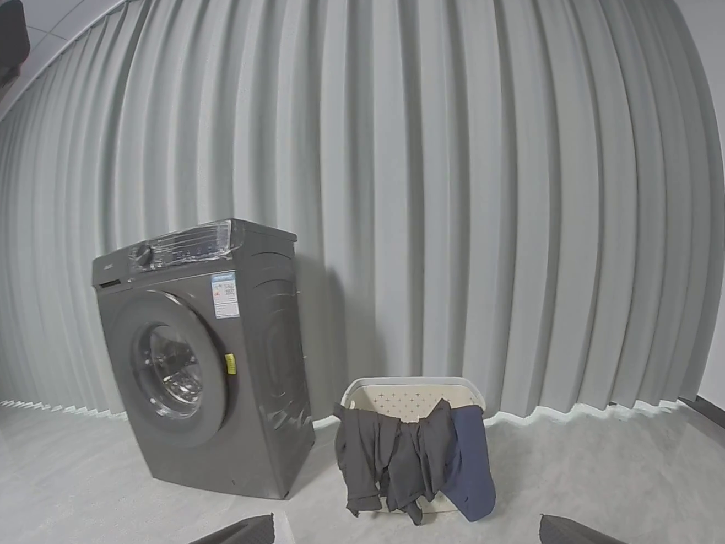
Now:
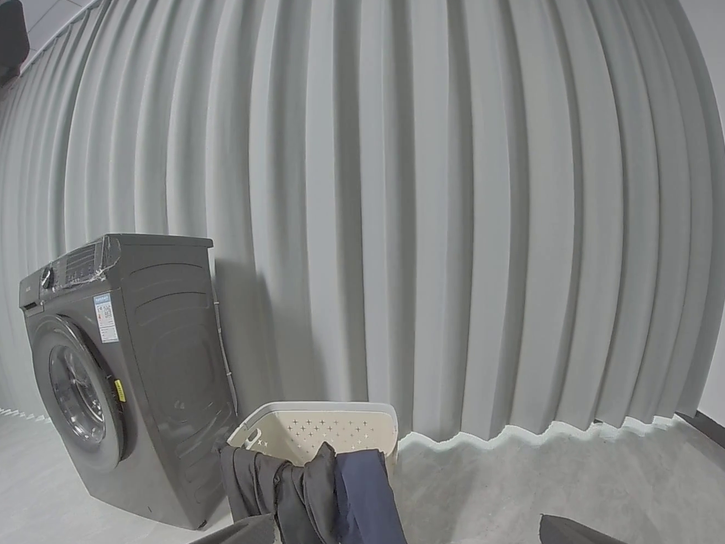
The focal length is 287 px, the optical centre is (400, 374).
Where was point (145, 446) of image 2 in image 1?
[245, 419]
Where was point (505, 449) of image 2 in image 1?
[539, 425]
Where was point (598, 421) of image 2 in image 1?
[613, 404]
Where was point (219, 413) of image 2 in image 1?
[296, 393]
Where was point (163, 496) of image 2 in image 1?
[253, 467]
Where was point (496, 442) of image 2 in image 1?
[531, 419]
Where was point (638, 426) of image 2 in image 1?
[647, 408]
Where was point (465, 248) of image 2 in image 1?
[510, 254]
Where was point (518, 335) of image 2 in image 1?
[549, 328]
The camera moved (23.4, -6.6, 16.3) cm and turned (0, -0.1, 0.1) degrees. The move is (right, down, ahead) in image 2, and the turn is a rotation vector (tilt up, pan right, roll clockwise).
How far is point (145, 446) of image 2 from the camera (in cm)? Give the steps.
Same point in image 1: (245, 419)
Lens distortion: too large to triangulate
Depth by eye ≈ 57.1 cm
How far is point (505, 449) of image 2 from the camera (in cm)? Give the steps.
Same point in image 1: (539, 425)
Lens distortion: too large to triangulate
Depth by eye ≈ 111.7 cm
